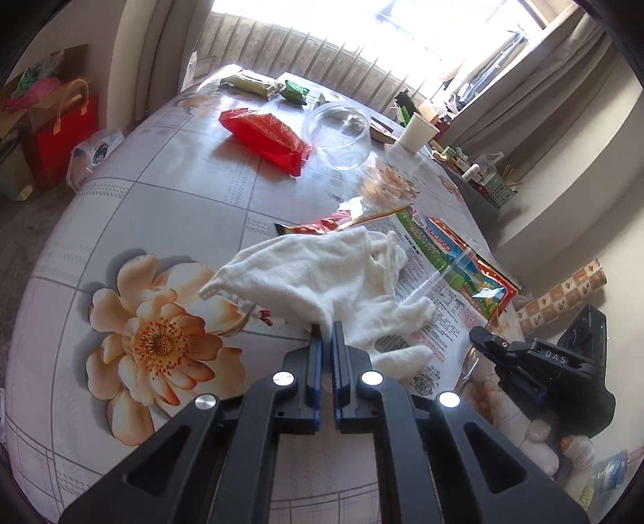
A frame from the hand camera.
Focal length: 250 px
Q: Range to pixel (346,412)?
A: 6.7 cm
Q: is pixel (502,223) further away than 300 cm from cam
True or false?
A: false
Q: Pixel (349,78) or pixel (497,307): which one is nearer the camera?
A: pixel (497,307)
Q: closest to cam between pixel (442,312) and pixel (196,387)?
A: pixel (196,387)
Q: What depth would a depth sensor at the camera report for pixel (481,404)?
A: 18.6 cm
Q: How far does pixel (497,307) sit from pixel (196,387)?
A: 30.5 cm
